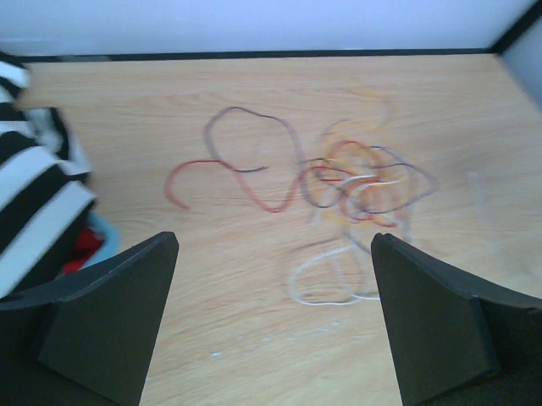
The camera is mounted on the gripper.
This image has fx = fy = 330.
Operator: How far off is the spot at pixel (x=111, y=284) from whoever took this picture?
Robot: 91 mm.
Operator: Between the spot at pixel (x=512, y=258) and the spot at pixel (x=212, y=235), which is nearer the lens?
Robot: The spot at pixel (x=212, y=235).
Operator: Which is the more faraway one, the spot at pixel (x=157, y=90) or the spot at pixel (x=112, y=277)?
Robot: The spot at pixel (x=157, y=90).
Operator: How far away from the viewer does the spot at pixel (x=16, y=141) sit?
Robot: 255 mm.
